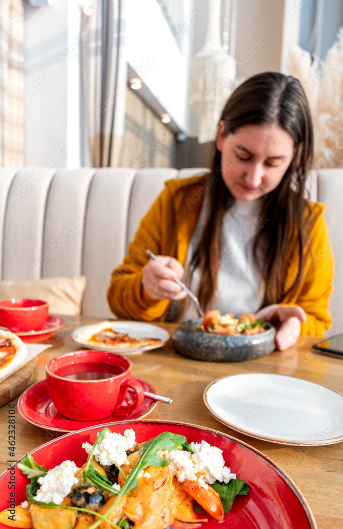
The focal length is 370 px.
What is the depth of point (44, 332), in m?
0.879
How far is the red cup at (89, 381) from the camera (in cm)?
48.2
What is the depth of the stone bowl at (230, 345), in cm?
75.9
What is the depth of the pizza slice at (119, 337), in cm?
85.5
